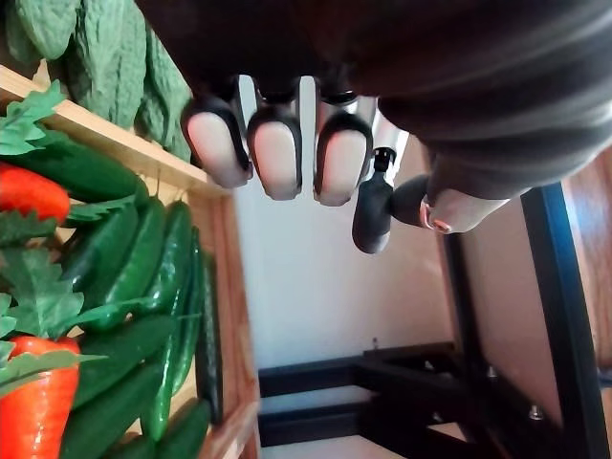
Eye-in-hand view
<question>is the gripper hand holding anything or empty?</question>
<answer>Empty, not holding anything</answer>
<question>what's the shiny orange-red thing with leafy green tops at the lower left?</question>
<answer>It looks like a carrot, possibly a fake one.</answer>
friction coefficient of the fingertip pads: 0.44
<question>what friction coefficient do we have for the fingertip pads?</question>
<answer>The fingertip pads' friction coefficient is 0.44.</answer>
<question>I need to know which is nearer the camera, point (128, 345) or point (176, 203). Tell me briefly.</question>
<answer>Point (128, 345) is closest.</answer>
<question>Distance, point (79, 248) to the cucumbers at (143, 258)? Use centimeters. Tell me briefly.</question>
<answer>Somewhere around 6.0 cm.</answer>
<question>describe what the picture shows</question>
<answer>A black robotic hand with pale fingertip pads hangs next to wooden bins of green and orange-red vegetables, with a white surface and a black metal frame to the right.</answer>
